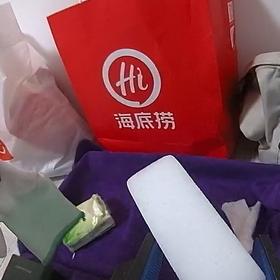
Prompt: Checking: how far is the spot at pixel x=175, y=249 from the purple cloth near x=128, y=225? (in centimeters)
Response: 24.8 cm

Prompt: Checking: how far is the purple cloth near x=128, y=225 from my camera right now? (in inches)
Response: 13.0 in

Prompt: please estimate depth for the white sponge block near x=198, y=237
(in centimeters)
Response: 9.3 cm

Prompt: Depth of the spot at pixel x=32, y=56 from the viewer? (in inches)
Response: 17.9 in

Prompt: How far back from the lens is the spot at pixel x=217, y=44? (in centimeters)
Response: 26.5 cm

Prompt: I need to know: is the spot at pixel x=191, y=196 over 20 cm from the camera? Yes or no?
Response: no

